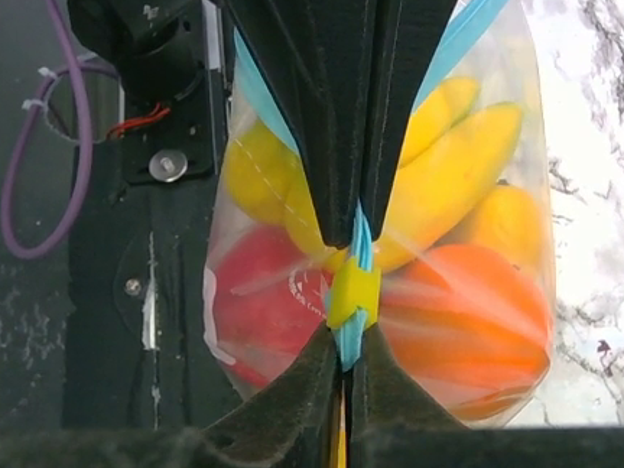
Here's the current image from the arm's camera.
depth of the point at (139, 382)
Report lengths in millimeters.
That's 391 mm.

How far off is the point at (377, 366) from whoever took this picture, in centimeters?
Depth: 10.3 cm.

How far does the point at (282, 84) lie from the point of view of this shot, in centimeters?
I'd say 14.0 cm.

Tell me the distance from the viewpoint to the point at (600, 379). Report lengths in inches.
13.8 in, roughly.

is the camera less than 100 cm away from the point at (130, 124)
yep

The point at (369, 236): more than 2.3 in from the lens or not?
yep

